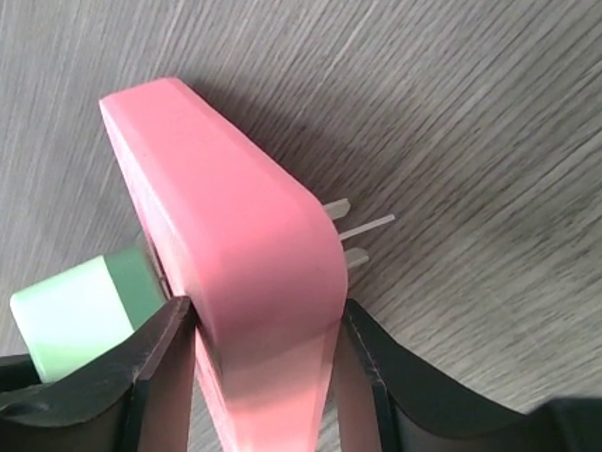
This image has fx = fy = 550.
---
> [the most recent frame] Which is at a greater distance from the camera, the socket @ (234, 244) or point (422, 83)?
Point (422, 83)
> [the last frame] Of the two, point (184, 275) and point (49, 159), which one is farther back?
Point (49, 159)
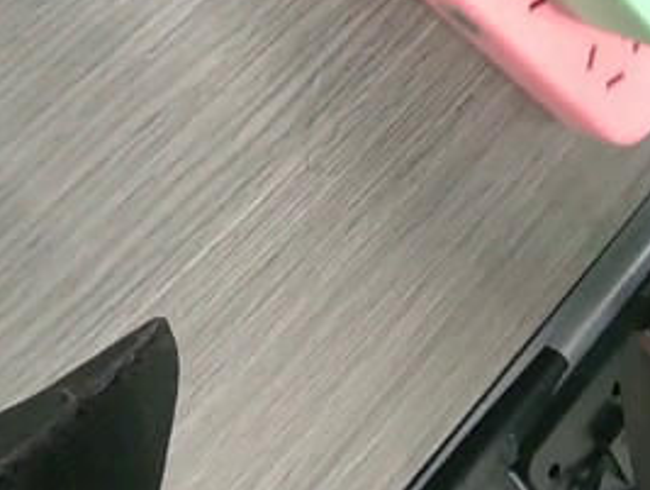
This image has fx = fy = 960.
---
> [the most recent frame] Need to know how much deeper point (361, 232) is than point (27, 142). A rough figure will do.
6 cm
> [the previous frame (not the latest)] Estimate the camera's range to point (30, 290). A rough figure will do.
17 cm
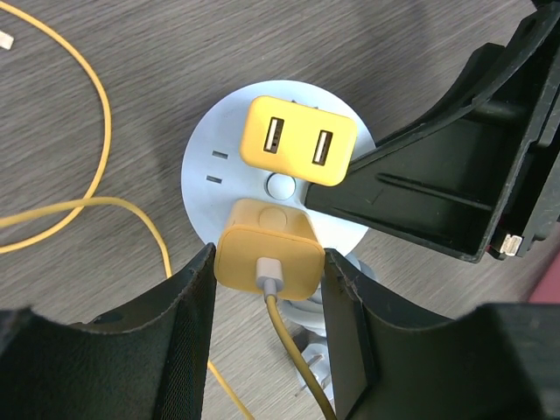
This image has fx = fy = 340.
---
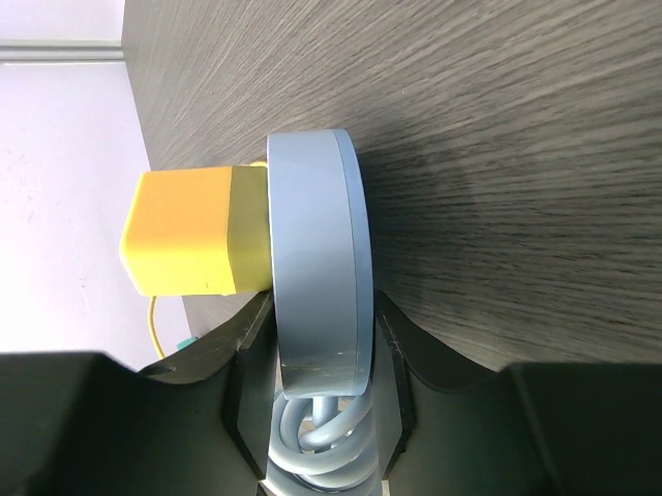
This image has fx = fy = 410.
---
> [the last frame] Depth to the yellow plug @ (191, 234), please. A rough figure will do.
12 cm
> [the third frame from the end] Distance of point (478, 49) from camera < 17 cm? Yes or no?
No
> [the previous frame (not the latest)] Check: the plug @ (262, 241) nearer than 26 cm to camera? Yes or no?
Yes
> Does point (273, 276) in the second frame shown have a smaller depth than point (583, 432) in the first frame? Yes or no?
No
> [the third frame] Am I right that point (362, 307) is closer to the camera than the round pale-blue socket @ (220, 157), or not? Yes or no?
Yes
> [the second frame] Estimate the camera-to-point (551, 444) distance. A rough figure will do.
34 cm
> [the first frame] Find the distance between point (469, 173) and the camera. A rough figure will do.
16 cm
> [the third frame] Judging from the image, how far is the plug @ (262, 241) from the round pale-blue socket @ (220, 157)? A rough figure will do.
5 cm
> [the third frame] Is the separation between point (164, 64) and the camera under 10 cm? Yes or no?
No
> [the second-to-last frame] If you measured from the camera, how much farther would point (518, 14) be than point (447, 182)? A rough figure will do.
12 cm
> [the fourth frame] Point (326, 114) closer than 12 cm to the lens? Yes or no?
No
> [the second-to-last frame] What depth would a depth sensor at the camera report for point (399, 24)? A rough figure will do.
23 cm
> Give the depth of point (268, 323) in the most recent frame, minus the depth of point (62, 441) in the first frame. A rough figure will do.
6 cm
